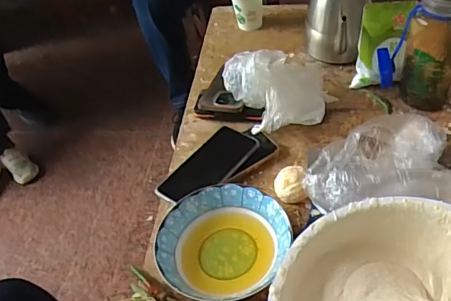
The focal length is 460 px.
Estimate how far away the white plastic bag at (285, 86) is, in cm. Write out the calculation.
Edges: (234, 98), (335, 98)
Actual span parallel to the image plane: about 17.1 cm
Span in pixels = 335 - 234 = 101 px
Distance = focal length * actual span / span in pixels = 460 * 17.1 / 101 = 77.9 cm
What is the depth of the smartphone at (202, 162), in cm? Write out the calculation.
Edges: (172, 203), (246, 134)
Actual span parallel to the image plane: about 15.6 cm
Span in pixels = sqrt((246 - 172)^2 + (203 - 134)^2) = 101 px
Distance = focal length * actual span / span in pixels = 460 * 15.6 / 101 = 71.0 cm
